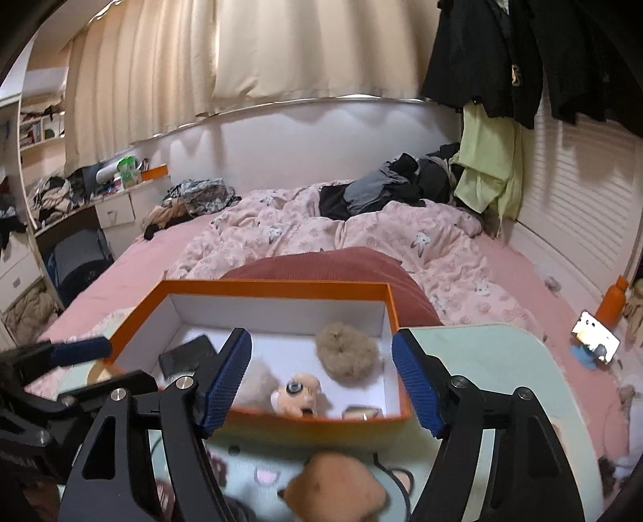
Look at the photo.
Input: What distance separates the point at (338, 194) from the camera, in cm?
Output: 108.2
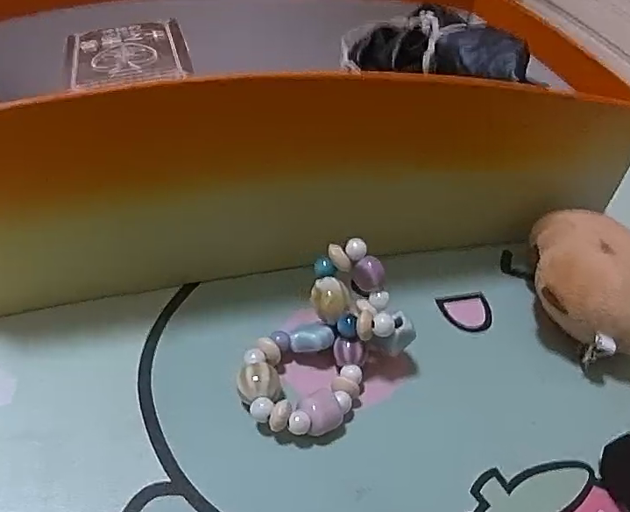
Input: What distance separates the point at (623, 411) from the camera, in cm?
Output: 15.0
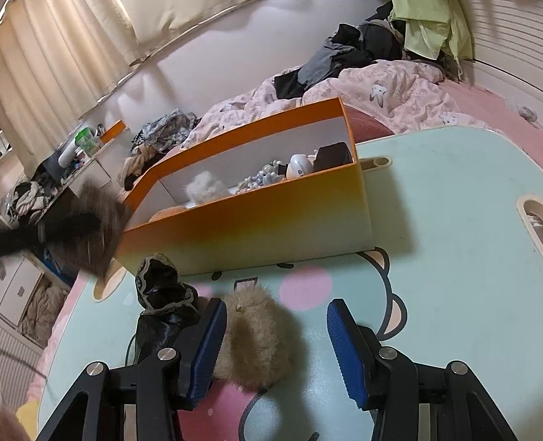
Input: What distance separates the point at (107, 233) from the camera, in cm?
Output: 13.0
